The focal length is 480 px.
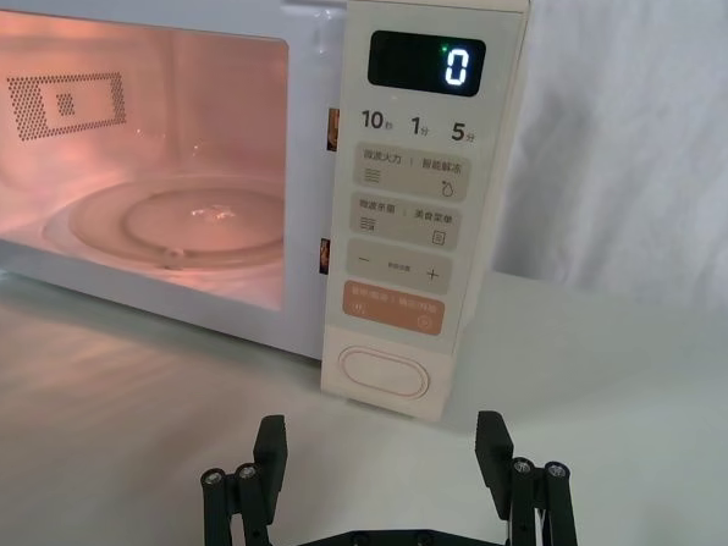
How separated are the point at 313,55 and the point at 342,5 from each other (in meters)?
0.03

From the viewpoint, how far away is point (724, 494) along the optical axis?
11.48 inches

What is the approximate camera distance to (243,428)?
29.8 cm

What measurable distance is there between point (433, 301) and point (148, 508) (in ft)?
0.60

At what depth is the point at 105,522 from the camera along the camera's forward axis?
0.24m

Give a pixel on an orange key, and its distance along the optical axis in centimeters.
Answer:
[395,308], 27.2 centimeters

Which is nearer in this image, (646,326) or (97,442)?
(97,442)

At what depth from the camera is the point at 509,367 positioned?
38.1cm

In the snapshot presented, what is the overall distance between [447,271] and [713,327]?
1.218 feet

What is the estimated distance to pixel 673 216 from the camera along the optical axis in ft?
1.77

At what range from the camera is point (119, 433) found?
0.28m

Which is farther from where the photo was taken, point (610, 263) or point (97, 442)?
point (610, 263)

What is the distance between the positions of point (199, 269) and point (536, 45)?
0.43 meters

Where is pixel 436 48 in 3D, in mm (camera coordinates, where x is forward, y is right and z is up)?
(212, 32, 100)

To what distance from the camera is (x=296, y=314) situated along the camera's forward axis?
320 millimetres

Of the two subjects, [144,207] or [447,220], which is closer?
[447,220]

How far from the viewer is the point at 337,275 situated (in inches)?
10.83

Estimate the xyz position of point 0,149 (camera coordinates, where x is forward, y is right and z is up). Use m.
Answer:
(0.405, -0.313, 0.106)

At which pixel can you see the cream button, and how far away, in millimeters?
(384, 370), 293 millimeters
